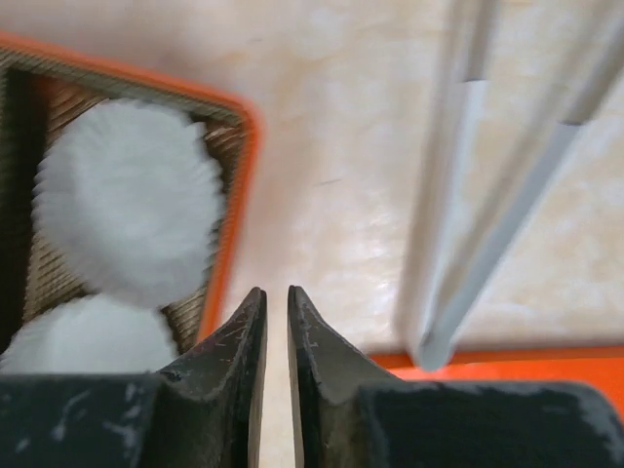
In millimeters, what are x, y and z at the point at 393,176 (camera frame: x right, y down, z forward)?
(43, -30, 226)

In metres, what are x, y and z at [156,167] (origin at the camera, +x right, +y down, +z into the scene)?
(-0.075, -0.032, 0.198)

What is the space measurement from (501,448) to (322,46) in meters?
0.210

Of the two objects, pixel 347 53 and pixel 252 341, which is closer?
pixel 252 341

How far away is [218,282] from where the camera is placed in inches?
6.78

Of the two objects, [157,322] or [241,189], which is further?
[157,322]

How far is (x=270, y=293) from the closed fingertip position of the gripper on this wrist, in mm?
85

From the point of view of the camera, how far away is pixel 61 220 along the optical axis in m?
0.195

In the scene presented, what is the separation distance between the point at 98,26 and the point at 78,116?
48mm

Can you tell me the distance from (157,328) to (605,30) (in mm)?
274

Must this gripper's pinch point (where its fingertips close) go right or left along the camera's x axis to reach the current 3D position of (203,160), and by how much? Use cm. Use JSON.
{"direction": "left", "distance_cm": 3.8}

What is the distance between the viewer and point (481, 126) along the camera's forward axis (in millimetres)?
225

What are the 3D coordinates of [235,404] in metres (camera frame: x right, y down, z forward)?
(-0.013, 0.028, 0.069)

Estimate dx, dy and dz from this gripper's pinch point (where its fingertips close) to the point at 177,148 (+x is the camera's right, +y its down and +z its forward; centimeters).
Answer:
(-5.1, -6.1, 4.6)

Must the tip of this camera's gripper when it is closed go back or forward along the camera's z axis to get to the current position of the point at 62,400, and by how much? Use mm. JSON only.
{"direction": "back", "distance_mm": 117}

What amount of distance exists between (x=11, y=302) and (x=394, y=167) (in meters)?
0.201

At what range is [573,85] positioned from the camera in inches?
8.88

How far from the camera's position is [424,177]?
22.7 cm

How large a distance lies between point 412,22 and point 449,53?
0.080ft

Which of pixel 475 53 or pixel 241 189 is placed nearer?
pixel 241 189

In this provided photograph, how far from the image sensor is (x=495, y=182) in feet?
0.760

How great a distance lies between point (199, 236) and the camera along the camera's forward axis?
0.205 meters

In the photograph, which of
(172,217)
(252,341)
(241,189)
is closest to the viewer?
(252,341)

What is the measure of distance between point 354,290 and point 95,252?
0.137 metres

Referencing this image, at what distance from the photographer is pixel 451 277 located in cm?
23.9

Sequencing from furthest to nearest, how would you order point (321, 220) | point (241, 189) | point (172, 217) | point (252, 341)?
1. point (321, 220)
2. point (172, 217)
3. point (241, 189)
4. point (252, 341)

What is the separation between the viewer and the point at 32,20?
0.195 metres
